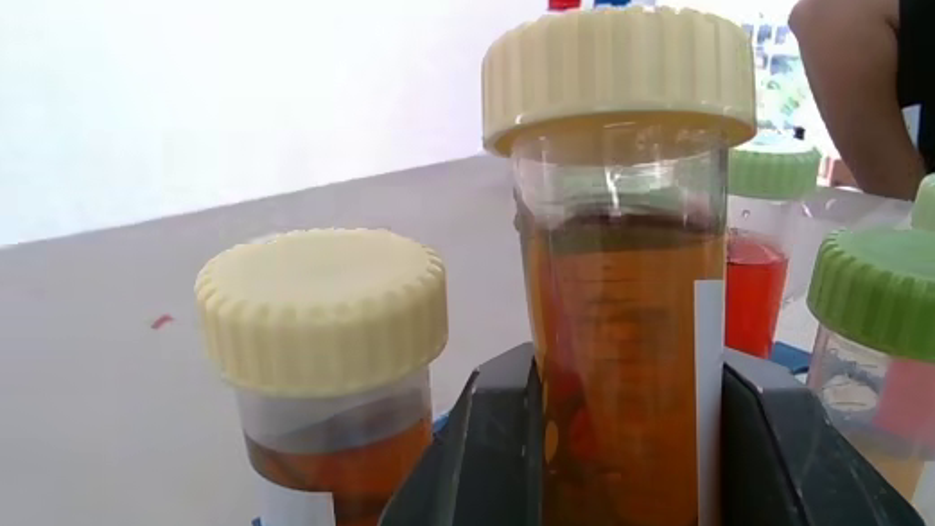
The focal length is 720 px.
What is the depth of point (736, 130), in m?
0.081
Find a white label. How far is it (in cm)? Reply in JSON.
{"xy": [298, 519], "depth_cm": 11.3}
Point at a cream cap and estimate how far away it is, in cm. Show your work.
Location: (325, 311)
Edges: (200, 313), (445, 313)
Apparent size = 445 − 200 = 245 px
Actual size ≈ 3.5 cm
Depth = focal length × actual size ÷ apparent size = 720 × 3.5 ÷ 245 = 10.3 cm
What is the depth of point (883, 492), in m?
0.066
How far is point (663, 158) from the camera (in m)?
0.077
